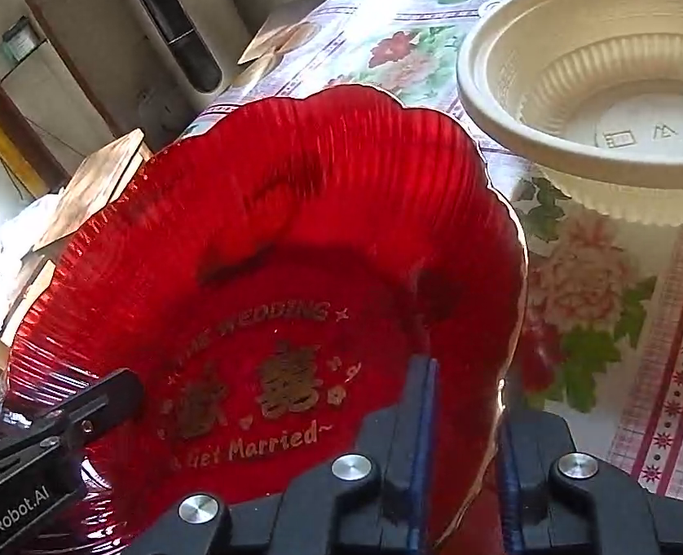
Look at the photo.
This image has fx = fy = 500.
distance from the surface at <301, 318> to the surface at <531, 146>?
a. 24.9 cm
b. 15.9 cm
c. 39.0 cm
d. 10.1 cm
d. 10.1 cm
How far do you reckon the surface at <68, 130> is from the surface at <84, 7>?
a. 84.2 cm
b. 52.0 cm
b. 52.0 cm
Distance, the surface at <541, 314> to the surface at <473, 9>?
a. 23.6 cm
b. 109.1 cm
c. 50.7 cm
a. 23.6 cm
